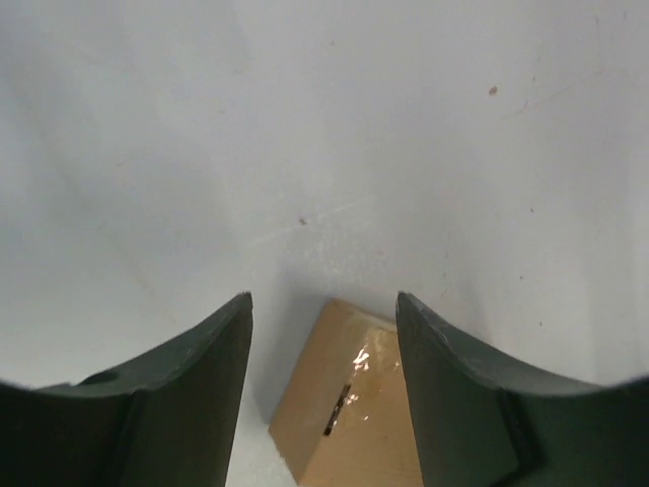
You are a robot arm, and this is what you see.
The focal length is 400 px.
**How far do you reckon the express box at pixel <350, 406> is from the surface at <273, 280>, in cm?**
A straight line from the express box at pixel <350, 406> to the surface at <273, 280> would be 8 centimetres long.

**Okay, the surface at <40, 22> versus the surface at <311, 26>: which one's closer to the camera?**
From the camera's viewpoint, the closer of the surface at <40, 22> and the surface at <311, 26> is the surface at <40, 22>.

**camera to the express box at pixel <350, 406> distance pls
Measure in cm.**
The scene depth at the express box at pixel <350, 406> is 21 centimetres.

